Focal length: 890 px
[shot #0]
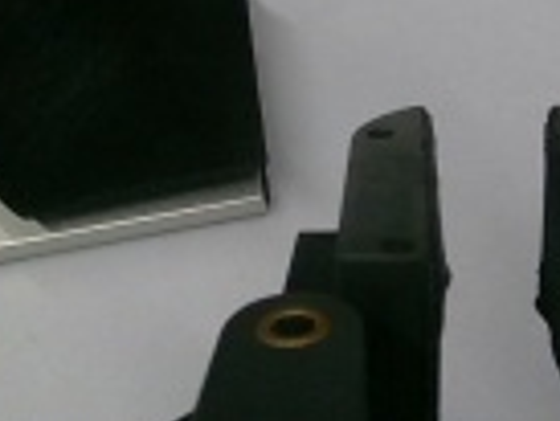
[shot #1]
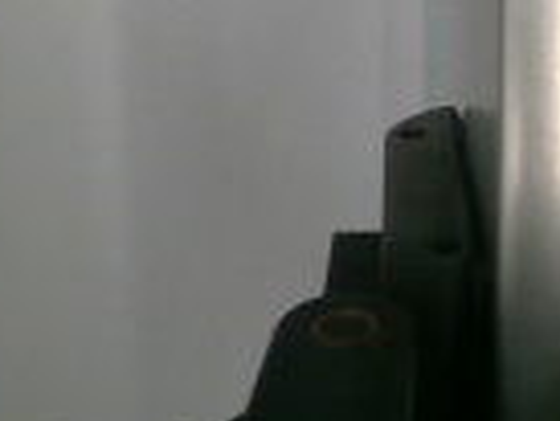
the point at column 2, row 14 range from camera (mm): 228
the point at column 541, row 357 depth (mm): 70
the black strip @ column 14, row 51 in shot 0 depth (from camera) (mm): 193
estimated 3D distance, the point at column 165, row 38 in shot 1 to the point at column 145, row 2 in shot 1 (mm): 10
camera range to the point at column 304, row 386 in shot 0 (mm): 65
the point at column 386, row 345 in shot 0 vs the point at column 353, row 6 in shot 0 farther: point at column 353, row 6 in shot 0
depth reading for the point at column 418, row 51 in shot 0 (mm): 192
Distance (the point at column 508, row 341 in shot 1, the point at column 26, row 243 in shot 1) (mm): 190
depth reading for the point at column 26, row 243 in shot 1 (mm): 242
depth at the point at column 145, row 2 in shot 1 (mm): 222
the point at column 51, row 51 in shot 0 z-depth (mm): 191
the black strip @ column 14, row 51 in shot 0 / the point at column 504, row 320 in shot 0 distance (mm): 115
